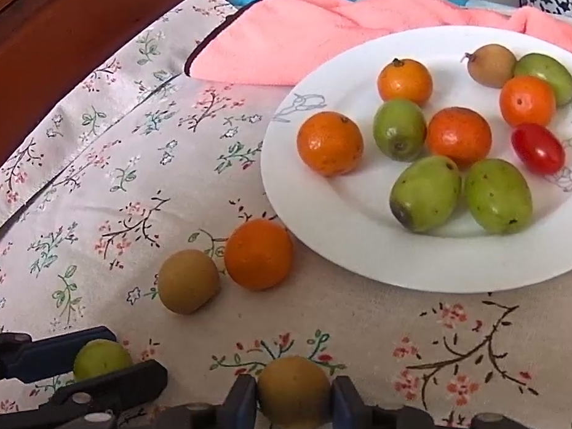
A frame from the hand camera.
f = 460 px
Is the small orange at (258,257) narrow enough for a 5cm grip? Return a boolean.
Answer: true
I need the small orange at (258,257) at the red tomato at (541,152). Do I move it left or right in the picture?
Answer: right
Versus the red tomato at (541,152), is the white plate at (343,218) further right or further left in the image?
Answer: left
Given the red tomato at (541,152), is the white plate at (343,218) down or up from it in the picture?
Answer: down
